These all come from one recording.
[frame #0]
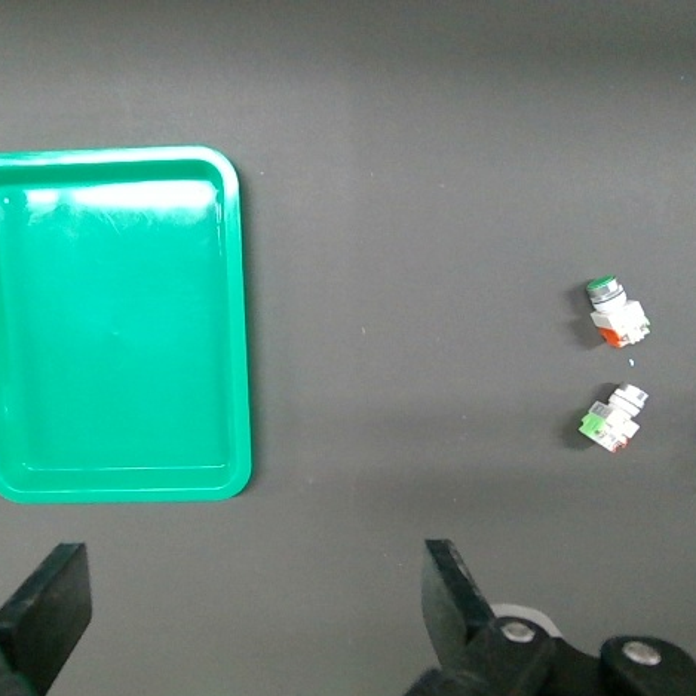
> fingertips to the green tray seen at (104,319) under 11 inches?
no
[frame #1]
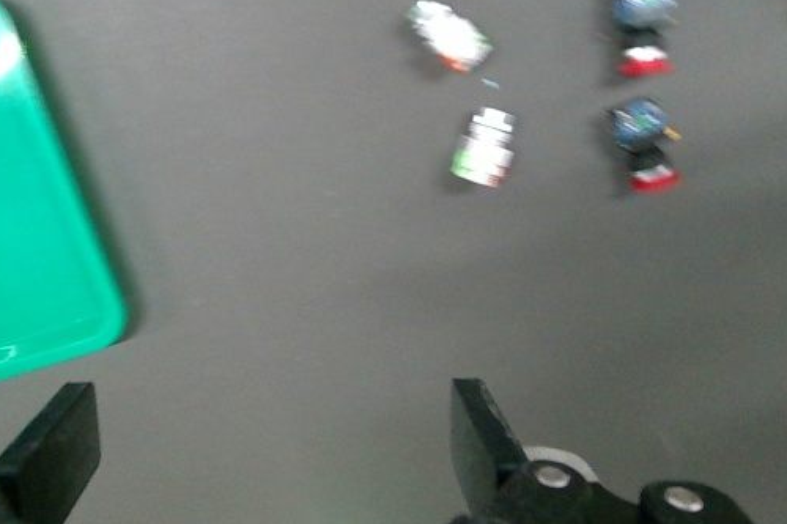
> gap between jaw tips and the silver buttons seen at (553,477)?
3.2 inches
